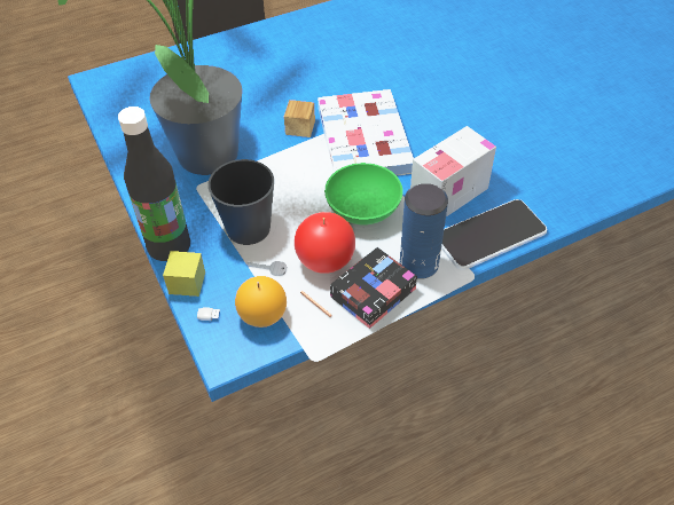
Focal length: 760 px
Query: How far is the block at (185,274) from where the picture was taken (mm)?
Result: 965 mm.
Query: Need to know the nearer one: pixel (225,93) or the can at (423,229).
Result: The can at (423,229).
Query: How far into the scene is pixel (382,217), counting from the camera (mm)?
Result: 1029 mm.
Query: Find the distance between the key at (273,268) and the can at (423,229). In mm, please.
Result: 218 mm.
Query: The box at (456,167) — depth (mm)?
Result: 1017 mm.
Query: distance pixel (377,189) and the box at (456,167)
In mm, please.
Result: 133 mm.
Query: Does the key at (273,268) lie beyond 800 mm of the camera? Return a boolean.
Result: True
